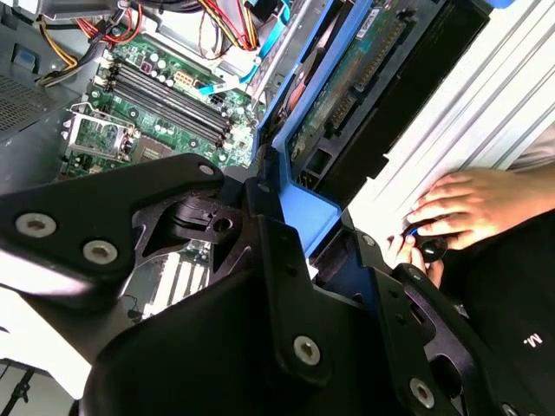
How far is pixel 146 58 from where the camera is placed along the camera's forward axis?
14.20 inches

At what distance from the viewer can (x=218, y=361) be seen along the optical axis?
6.3 cm

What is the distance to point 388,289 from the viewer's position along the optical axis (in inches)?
3.81

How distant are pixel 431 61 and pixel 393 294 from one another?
0.07 metres

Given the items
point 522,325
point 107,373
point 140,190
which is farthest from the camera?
point 522,325

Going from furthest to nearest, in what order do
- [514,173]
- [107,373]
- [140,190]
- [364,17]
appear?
[514,173]
[364,17]
[140,190]
[107,373]

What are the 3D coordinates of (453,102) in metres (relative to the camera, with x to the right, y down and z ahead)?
(0.222, -0.129, 0.425)

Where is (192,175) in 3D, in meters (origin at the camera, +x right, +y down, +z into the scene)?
(-0.025, -0.009, 0.102)

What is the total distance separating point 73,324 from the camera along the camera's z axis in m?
0.06

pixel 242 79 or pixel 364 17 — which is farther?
pixel 242 79

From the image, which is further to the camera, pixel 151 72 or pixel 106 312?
pixel 151 72

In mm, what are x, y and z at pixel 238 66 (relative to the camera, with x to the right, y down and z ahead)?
(-42, -157, 382)

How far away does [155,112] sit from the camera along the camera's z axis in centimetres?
38.9

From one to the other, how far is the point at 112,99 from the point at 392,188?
1.231ft

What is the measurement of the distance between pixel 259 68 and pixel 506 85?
0.31 metres

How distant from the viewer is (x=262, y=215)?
0.323 feet

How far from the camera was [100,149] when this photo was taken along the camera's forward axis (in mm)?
409

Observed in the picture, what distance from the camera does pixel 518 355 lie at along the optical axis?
1.896ft

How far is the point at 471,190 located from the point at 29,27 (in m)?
0.54

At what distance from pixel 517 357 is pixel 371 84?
66.9 centimetres

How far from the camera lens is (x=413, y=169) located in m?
0.47

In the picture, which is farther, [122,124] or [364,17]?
[122,124]

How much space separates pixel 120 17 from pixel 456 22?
0.33m
